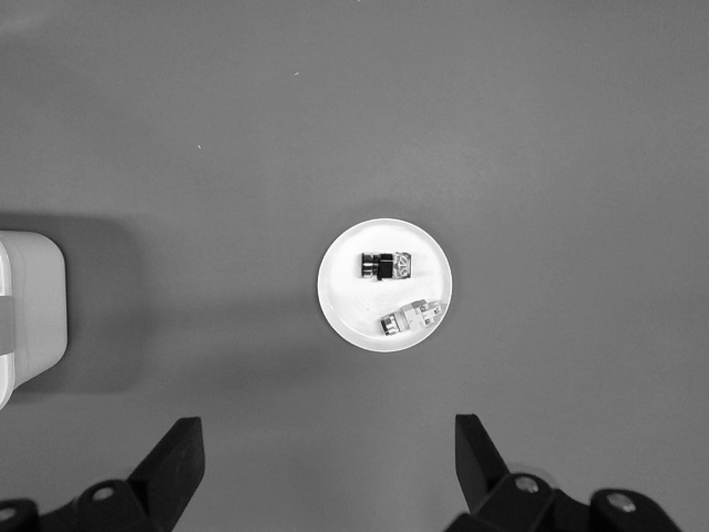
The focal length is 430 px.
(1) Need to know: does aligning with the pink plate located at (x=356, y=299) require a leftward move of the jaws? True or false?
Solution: False.
